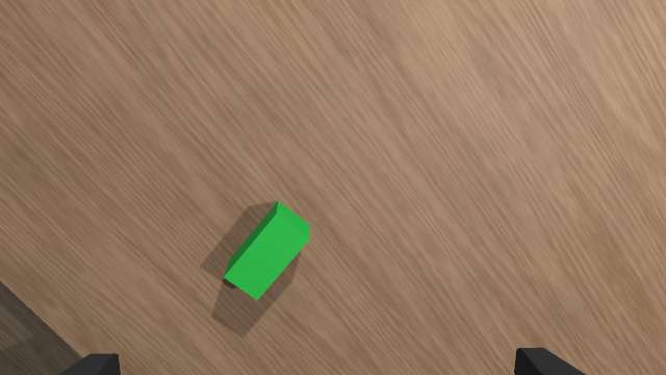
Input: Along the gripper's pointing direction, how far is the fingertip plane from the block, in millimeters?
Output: 273
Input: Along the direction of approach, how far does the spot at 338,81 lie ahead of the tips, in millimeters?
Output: 304
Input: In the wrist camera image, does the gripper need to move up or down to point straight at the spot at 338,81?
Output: up
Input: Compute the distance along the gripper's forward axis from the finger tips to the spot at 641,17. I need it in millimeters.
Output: 310
